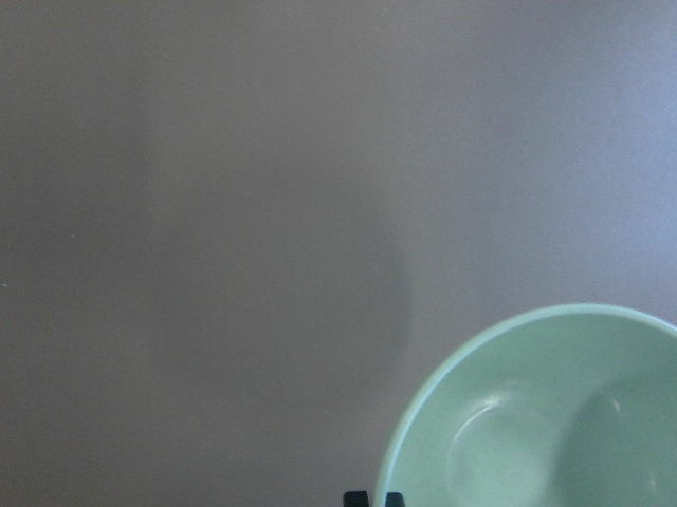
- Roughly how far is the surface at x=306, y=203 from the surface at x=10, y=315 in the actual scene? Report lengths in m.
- Around 0.150 m.
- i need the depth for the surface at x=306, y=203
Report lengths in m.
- Roughly 0.265 m.
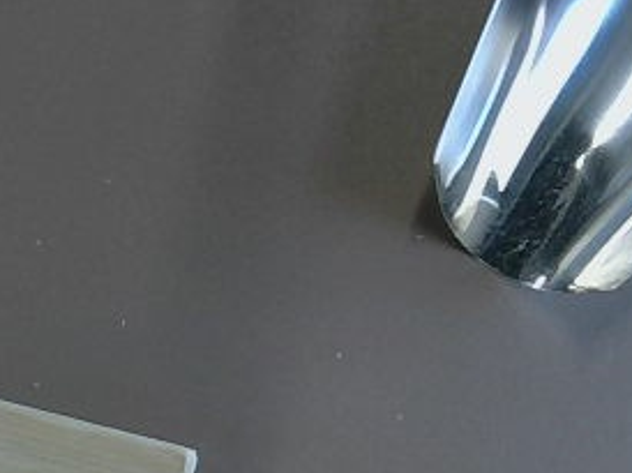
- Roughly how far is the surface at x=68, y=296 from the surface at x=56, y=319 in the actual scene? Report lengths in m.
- Around 0.008 m.
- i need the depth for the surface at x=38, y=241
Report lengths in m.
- Roughly 0.334 m.
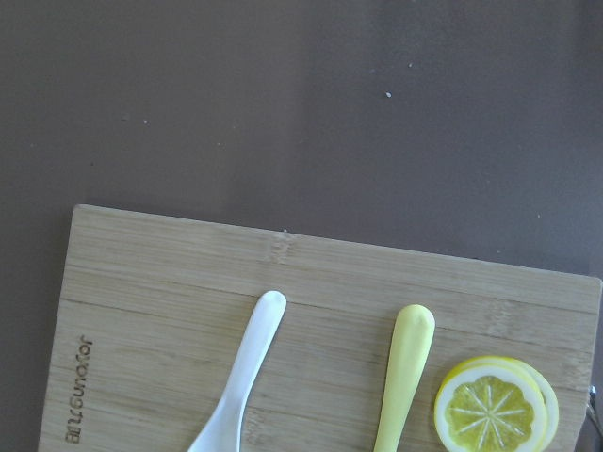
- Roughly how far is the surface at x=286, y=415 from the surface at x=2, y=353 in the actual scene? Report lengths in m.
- Around 0.211 m.
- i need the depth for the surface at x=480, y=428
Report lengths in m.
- Roughly 0.239 m.
